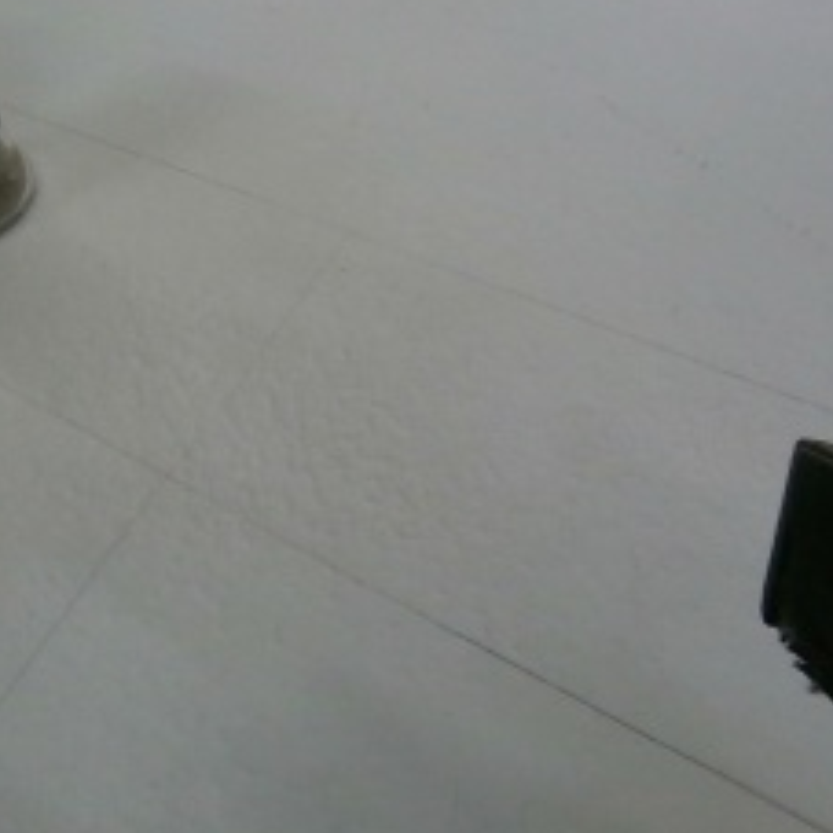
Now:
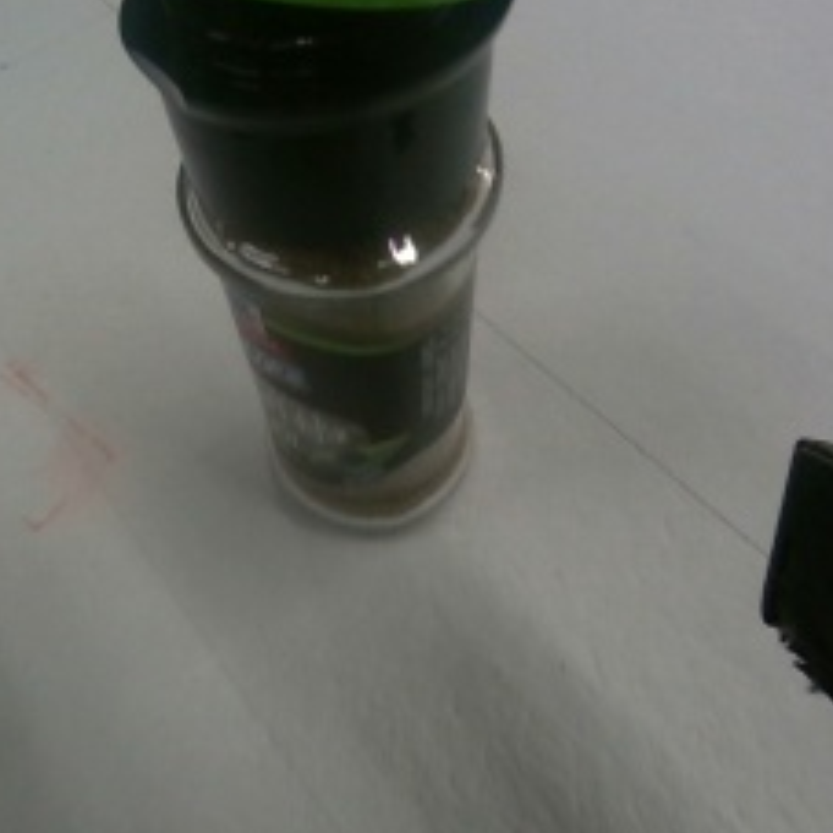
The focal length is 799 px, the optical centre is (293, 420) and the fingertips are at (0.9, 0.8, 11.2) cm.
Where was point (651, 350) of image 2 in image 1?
[137, 103]
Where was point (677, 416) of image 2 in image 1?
[154, 131]
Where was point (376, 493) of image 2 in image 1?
out of view
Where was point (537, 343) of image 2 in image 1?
[71, 116]
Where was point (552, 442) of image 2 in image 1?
[85, 163]
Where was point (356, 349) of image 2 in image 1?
out of view
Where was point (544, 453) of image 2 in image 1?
[82, 169]
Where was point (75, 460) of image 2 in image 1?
out of view
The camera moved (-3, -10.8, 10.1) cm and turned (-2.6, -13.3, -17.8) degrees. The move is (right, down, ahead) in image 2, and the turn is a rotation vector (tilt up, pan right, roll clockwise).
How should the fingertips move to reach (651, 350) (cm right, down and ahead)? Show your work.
Match in image 1: (137, 103)
Lens distortion: small
With the camera's turn undone = (137, 103) rotated by (2.6, 13.3, 17.8) degrees = (432, 58)
Shift in y = 58 - 350 = -292 px
Pixels from centre = 58 - 420 = -362 px
Depth = (focal length · move down - pixels from centre · move ahead) / shift = (799 · (-10.8) - (-362) · 10.1) / (-292) = (-8629.2 - (-3656.2)) / (-292) = -4973 / (-292) = 17.0 cm
Right of the camera = (x - centre x) · depth / focal length = (651 - 293) · 17.0 / 799 = 7.6 cm
Down from the camera = (y - centre y) · depth / focal length = (350 - 420) · 17.0 / 799 = -1.5 cm
From the fingertips = (right, down, depth) - fingertips = (7.6, -1.5, 17.0) - (0.9, 0.8, 11.2) = (6.7, -2.3, 5.8) cm
Between the fingers? no
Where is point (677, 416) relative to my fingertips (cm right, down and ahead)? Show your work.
Match in image 1: (154, 131)
Lens distortion: small
With the camera's turn undone = (154, 131) rotated by (2.6, 13.3, 17.8) degrees = (439, 89)
Shift in y = 89 - 416 = -327 px
Pixels from centre = 89 - 420 = -331 px
Depth = (focal length · move down - pixels from centre · move ahead) / shift = (799 · (-10.8) - (-331) · 10.1) / (-327) = (-8629.2 - (-3343.1)) / (-327) = -5286.1 / (-327) = 16.2 cm
Right of the camera = (x - centre x) · depth / focal length = (677 - 293) · 16.2 / 799 = 7.8 cm
Down from the camera = (y - centre y) · depth / focal length = (416 - 420) · 16.2 / 799 = -0.1 cm
From the fingertips = (right, down, depth) - fingertips = (7.8, -0.1, 16.2) - (0.9, 0.8, 11.2) = (6.9, -0.9, 5.0) cm
Between the fingers? no
